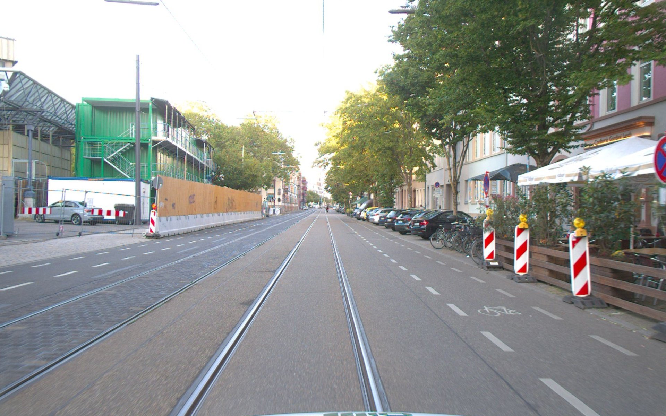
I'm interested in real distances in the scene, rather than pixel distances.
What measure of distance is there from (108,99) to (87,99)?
4.69 feet

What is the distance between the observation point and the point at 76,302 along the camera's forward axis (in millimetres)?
8849

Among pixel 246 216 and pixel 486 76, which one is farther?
pixel 246 216

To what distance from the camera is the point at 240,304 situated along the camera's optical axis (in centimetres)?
881

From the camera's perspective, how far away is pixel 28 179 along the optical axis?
132 feet

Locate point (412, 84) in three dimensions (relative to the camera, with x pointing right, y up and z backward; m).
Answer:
(3.39, 5.23, -25.48)

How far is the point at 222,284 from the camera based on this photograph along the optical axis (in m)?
11.0

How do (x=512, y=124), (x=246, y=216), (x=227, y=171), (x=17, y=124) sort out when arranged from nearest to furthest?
(x=512, y=124) → (x=17, y=124) → (x=246, y=216) → (x=227, y=171)

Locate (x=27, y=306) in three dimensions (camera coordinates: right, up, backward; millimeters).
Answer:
(-4625, -1453, -8333)

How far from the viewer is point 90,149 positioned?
1681 inches

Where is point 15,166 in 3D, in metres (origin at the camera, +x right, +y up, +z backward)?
(-23.24, 2.63, -40.27)

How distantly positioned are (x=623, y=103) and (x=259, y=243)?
1491 cm

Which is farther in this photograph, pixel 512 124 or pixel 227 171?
pixel 227 171

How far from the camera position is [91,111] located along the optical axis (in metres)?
42.8

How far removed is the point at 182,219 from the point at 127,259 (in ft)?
55.5

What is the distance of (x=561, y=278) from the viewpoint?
11729 mm

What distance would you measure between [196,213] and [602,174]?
2976 cm

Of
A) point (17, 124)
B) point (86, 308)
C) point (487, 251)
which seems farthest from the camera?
point (17, 124)

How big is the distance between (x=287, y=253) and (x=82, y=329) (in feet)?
38.6

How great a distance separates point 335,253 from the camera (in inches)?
758

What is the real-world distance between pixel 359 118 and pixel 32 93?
21.5 metres

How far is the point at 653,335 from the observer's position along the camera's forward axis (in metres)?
7.29

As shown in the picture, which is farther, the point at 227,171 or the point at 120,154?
the point at 227,171
